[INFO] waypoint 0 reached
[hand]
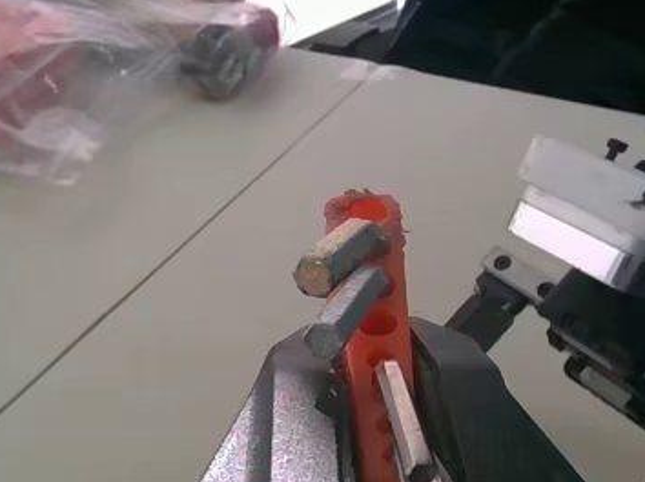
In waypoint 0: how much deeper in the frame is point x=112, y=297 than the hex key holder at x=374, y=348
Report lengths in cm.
29.0

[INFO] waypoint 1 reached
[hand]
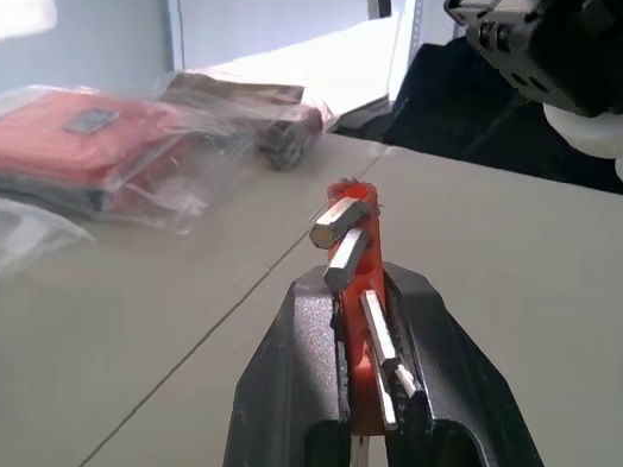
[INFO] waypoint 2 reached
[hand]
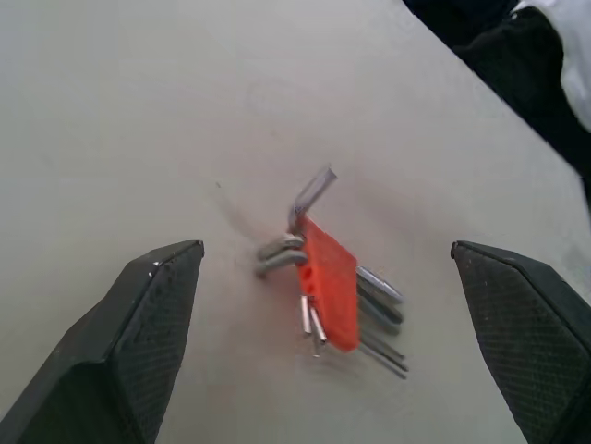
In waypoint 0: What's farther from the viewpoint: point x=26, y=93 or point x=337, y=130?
point x=337, y=130

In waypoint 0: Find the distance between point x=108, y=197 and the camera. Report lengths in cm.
46.1

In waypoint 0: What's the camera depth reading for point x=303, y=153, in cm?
53.6

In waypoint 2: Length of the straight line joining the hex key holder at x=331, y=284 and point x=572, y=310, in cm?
6.4

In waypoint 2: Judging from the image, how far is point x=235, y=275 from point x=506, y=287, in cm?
7.9

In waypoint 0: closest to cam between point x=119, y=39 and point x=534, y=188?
point x=534, y=188

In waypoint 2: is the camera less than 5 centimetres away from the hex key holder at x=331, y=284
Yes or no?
no

